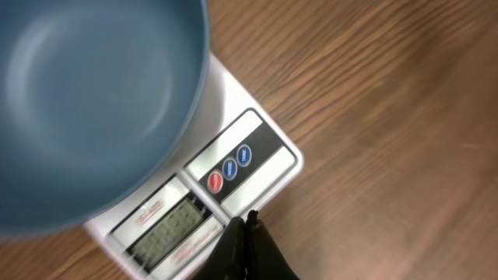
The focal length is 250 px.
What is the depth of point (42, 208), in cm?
12.4
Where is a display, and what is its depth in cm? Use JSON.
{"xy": [179, 222], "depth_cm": 18.5}
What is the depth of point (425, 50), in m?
0.216
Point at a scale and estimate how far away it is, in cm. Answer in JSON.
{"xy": [234, 163], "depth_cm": 18.8}
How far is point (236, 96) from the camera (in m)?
0.189
